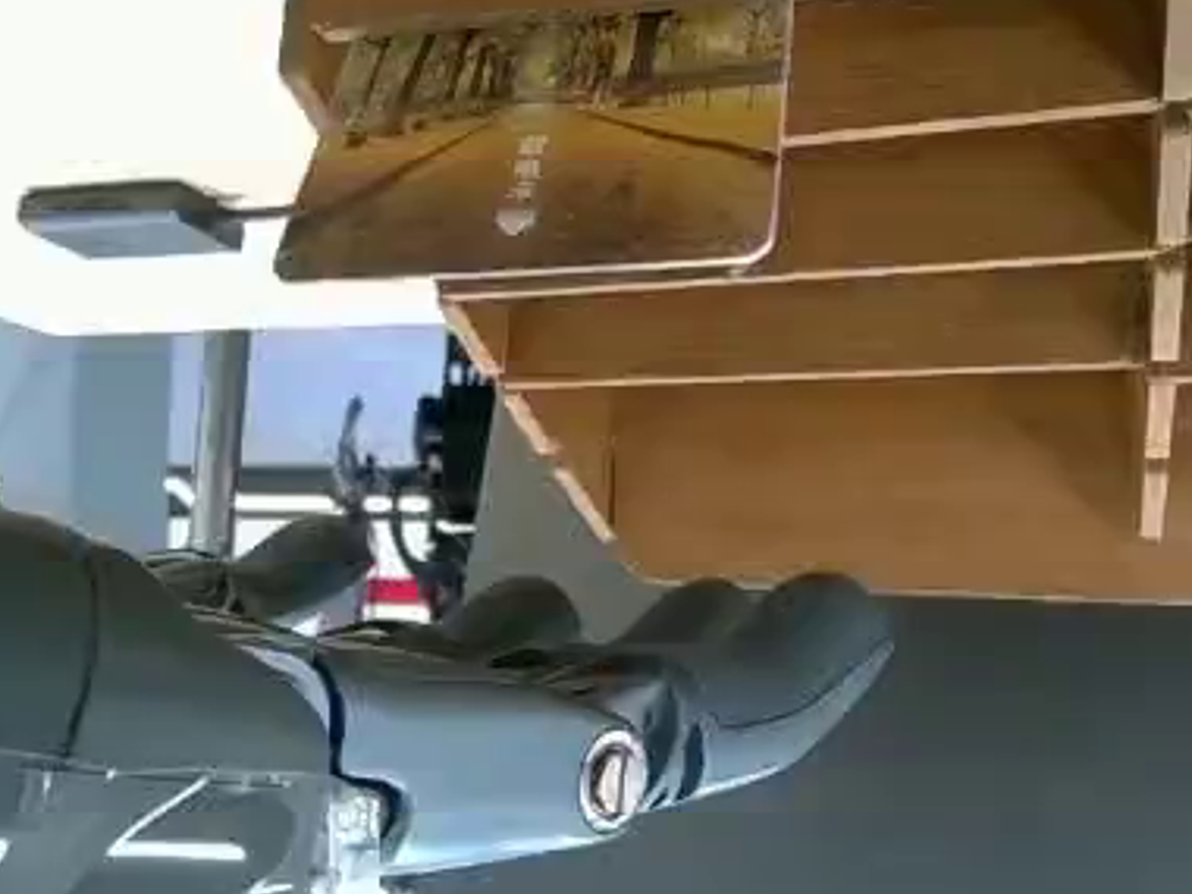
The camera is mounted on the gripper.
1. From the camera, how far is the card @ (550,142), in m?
0.146 m
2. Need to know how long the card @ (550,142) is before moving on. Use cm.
5.3 cm
